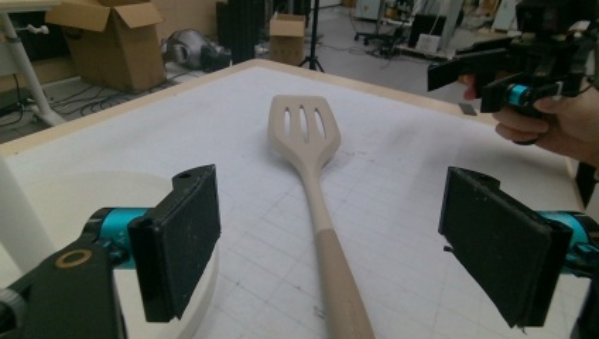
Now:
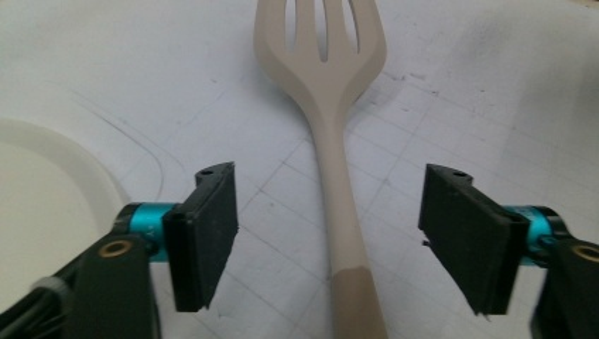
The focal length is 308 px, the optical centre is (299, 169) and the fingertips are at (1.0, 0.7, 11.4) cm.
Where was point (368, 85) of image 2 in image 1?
[332, 155]
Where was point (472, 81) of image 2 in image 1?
[394, 155]
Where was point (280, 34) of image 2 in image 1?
[281, 130]
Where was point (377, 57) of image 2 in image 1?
[336, 140]
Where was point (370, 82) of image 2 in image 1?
[333, 153]
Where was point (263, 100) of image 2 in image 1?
[272, 165]
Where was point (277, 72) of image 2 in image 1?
[280, 148]
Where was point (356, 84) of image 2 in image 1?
[325, 154]
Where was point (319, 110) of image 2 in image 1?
[305, 166]
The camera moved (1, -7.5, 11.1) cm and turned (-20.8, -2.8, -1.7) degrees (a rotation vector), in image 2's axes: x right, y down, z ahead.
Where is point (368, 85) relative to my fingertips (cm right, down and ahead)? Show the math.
Match in image 1: (332, 155)
Lens distortion: small
With the camera's turn undone = (332, 155) rotated by (20.8, 2.8, 1.7) degrees = (353, 37)
Shift in y = 37 - 85 = -48 px
Pixels from centre = 37 - 169 = -132 px
Depth = (focal length · move down - pixels from centre · move ahead) / shift = (308 · (-7.5) - (-132) · 11.1) / (-48) = (-2310 - (-1465.2)) / (-48) = -844.8 / (-48) = 17.6 cm
Right of the camera = (x - centre x) · depth / focal length = (368 - 299) · 17.6 / 308 = 3.9 cm
Down from the camera = (y - centre y) · depth / focal length = (85 - 169) · 17.6 / 308 = -4.8 cm
From the fingertips = (right, down, depth) - fingertips = (3.9, -4.8, 17.6) - (1.0, 0.7, 11.4) = (2.9, -5.5, 6.2) cm
Between the fingers? no
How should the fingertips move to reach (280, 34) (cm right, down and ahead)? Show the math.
Match in image 1: (281, 130)
Lens distortion: small
With the camera's turn undone = (281, 130) rotated by (20.8, 2.8, 1.7) degrees = (298, 5)
Shift in y = 5 - 34 = -29 px
Pixels from centre = 5 - 169 = -164 px
Depth = (focal length · move down - pixels from centre · move ahead) / shift = (308 · (-7.5) - (-164) · 11.1) / (-29) = (-2310 - (-1820.4)) / (-29) = -489.6 / (-29) = 16.9 cm
Right of the camera = (x - centre x) · depth / focal length = (280 - 299) · 16.9 / 308 = -1.0 cm
Down from the camera = (y - centre y) · depth / focal length = (34 - 169) · 16.9 / 308 = -7.4 cm
From the fingertips = (right, down, depth) - fingertips = (-1.0, -7.4, 16.9) - (1.0, 0.7, 11.4) = (-2.0, -8.1, 5.5) cm
Between the fingers? no
